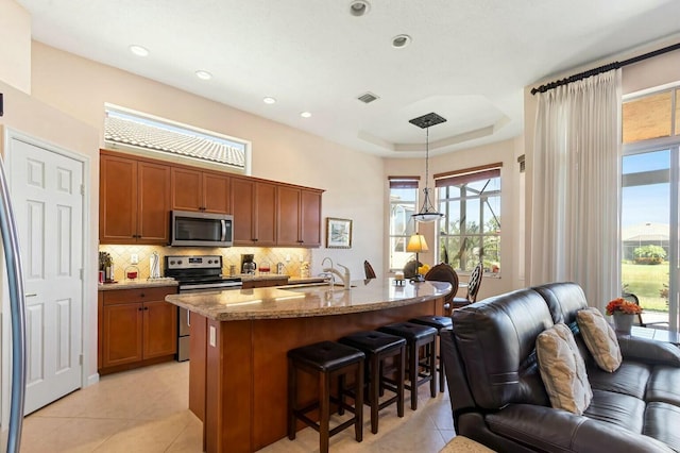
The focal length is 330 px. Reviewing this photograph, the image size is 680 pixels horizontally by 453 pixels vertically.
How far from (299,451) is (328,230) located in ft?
13.9

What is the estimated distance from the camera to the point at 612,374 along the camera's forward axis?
2.28 metres

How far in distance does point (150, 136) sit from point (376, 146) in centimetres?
400

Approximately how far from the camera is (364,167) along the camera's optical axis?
6941mm

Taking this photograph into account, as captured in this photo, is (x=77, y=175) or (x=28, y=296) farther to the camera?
(x=77, y=175)

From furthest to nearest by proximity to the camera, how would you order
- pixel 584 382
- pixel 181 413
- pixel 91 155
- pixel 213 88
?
pixel 213 88 → pixel 91 155 → pixel 181 413 → pixel 584 382

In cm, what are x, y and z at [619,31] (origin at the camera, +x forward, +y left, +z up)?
(300, -258, 180)

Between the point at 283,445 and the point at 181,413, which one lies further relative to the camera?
the point at 181,413

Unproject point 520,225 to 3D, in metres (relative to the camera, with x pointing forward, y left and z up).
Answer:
(5.74, -3.17, 0.01)

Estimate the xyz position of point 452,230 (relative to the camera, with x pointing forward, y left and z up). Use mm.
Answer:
(6840, -2355, -78)

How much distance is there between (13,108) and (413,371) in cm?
375

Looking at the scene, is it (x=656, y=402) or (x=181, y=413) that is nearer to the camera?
(x=656, y=402)

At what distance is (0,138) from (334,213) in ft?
15.2

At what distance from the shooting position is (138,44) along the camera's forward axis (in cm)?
330

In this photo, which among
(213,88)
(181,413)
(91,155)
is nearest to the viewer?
(181,413)

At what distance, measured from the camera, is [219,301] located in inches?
88.3

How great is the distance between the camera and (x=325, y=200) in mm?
6195

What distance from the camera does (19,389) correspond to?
708mm

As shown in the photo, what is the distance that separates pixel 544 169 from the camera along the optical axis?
3768 millimetres

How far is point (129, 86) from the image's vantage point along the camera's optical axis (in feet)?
12.9

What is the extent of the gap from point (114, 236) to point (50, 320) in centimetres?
105

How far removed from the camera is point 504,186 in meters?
5.97

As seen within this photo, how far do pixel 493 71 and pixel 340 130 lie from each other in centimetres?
270
